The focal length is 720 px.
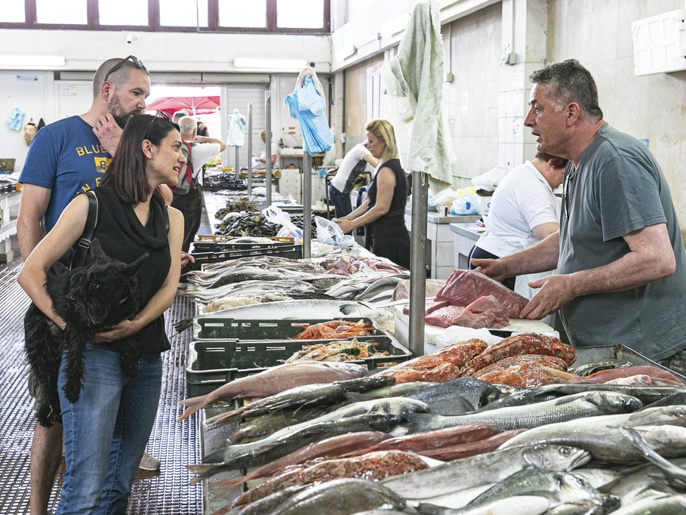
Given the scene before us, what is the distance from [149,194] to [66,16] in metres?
16.7

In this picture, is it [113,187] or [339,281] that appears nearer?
[113,187]

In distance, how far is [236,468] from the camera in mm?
1693

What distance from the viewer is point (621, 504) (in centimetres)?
132

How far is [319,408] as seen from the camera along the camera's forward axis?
1993mm

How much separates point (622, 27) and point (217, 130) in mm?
22675

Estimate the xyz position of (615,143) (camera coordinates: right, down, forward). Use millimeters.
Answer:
(1029, -432, 2717)

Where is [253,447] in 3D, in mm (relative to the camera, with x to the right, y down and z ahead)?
(-217, 458, 1743)

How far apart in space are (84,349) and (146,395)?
0.38m

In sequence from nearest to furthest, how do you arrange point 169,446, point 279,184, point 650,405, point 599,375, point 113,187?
point 650,405
point 599,375
point 113,187
point 169,446
point 279,184

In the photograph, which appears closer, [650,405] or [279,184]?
[650,405]

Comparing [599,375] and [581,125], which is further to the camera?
[581,125]

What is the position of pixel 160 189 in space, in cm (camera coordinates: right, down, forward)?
(-74, -27, 294)

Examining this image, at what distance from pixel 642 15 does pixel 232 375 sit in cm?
481

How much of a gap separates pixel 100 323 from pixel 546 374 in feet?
4.70

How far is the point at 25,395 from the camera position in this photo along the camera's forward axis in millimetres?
4947

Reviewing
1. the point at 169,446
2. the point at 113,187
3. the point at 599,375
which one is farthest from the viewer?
the point at 169,446

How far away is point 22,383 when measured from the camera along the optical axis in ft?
17.0

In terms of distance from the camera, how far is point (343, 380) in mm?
2150

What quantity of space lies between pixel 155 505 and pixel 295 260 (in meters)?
2.22

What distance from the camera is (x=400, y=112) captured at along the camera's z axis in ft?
9.34

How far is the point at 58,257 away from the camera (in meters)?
2.47

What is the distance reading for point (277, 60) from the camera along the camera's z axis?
17.4 meters
